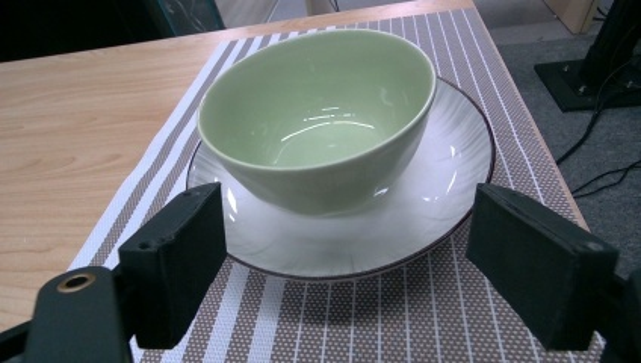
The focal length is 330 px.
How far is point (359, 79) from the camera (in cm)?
21.2
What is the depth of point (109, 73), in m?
0.422
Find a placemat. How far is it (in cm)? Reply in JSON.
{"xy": [424, 313], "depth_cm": 15.5}
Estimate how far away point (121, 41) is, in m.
1.266
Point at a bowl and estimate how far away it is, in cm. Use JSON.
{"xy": [312, 111], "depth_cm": 22.9}
